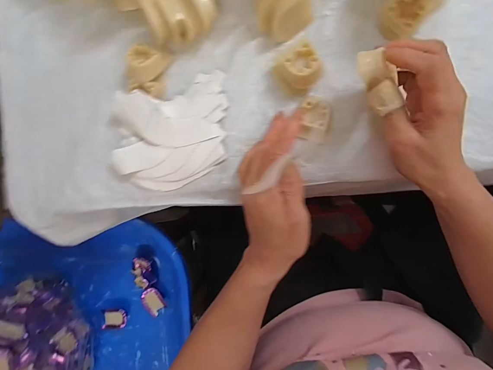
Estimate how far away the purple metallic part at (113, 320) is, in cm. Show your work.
Opposite edges: (104, 318), (127, 318)
Actual size ≈ 4.7 cm
Apparent size = 127 − 104 = 23 px
Focal length ≈ 290 px
Depth = focal length × actual size / apparent size = 290 × 4.7 / 23 = 59.3 cm
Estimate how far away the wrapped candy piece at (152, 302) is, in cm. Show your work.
Opposite edges: (142, 292), (158, 314)
Actual size ≈ 5.4 cm
Apparent size = √((158 − 142)² + (314 − 292)²) = 27 px
Depth = focal length × actual size / apparent size = 290 × 5.4 / 27 = 58.0 cm
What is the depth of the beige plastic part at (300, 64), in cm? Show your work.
Opposite edges: (279, 83), (317, 54)
Actual size ≈ 4.8 cm
Apparent size = √((317 − 279)² + (83 − 54)²) = 48 px
Depth = focal length × actual size / apparent size = 290 × 4.8 / 48 = 29.0 cm
